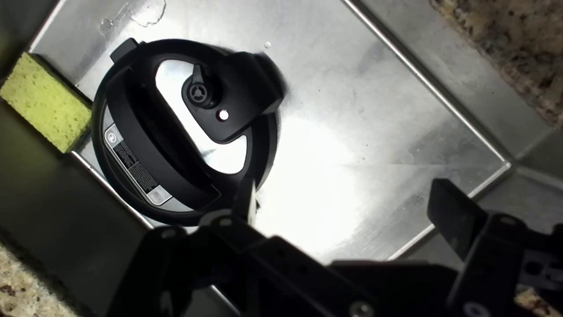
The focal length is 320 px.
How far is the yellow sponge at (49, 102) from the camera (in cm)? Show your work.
Real size: about 12.2 cm
Opposite edges: (12, 68), (85, 135)
Size in pixels = sqrt((85 - 12)^2 + (135 - 68)^2) = 99 px
Depth = focal length * real size / size in pixels = 320 * 12.2 / 99 = 39.4 cm
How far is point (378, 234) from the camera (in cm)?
39.6
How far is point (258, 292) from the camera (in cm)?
9.7
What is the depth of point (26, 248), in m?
0.30
